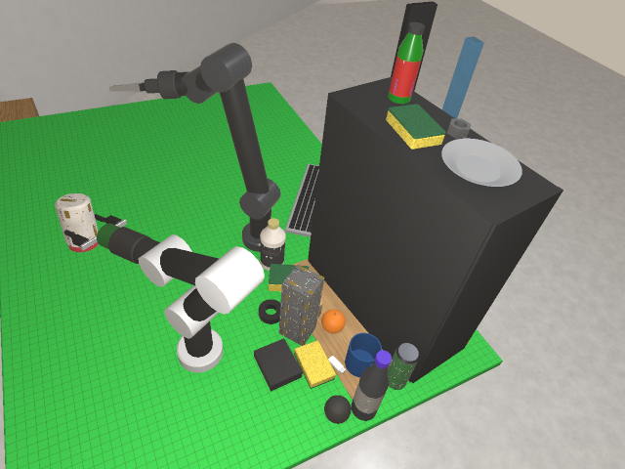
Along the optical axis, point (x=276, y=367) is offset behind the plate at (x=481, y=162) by 9.4 in.
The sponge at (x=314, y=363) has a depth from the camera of 42.6 in.
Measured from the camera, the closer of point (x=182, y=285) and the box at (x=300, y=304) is the box at (x=300, y=304).
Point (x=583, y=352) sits 89.5 in from the camera.
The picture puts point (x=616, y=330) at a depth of 94.0 in.
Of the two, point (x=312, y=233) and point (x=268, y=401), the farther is point (x=312, y=233).
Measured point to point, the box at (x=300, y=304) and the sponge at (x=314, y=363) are 6.5 in apart.
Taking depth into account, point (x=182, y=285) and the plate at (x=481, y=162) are 32.8 in apart.
